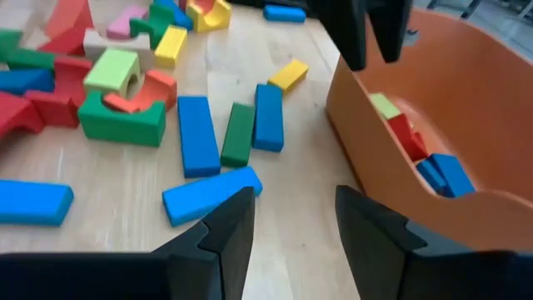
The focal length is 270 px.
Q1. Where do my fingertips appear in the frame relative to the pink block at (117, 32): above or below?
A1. Below

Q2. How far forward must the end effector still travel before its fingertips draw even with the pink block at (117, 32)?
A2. ~239 mm

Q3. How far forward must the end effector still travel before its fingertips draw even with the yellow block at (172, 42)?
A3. ~247 mm

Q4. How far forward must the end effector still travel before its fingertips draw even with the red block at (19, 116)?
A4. ~93 mm

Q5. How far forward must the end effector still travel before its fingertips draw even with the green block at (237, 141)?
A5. ~136 mm

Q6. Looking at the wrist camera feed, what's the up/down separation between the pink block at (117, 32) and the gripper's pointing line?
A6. Up by 76 mm

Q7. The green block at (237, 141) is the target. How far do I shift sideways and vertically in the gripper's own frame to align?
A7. Left by 38 mm, down by 21 mm

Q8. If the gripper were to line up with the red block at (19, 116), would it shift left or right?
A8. Left

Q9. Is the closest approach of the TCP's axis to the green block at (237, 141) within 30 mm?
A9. No

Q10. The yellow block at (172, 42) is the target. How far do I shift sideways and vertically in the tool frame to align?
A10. Left by 124 mm, up by 65 mm

